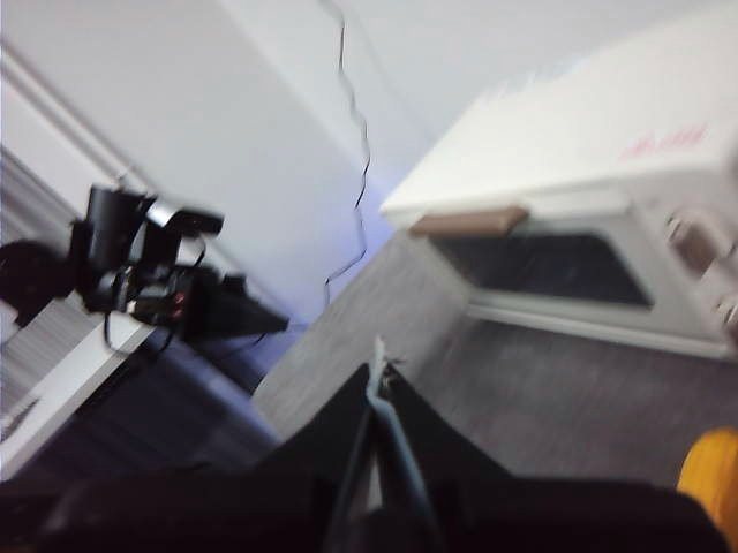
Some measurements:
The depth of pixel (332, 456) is 8.4 cm.
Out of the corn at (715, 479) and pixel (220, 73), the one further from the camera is pixel (220, 73).
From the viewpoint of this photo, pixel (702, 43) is 34.7 cm away.
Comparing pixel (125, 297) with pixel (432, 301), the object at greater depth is pixel (432, 301).
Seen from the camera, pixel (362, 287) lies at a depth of 97.6 cm.
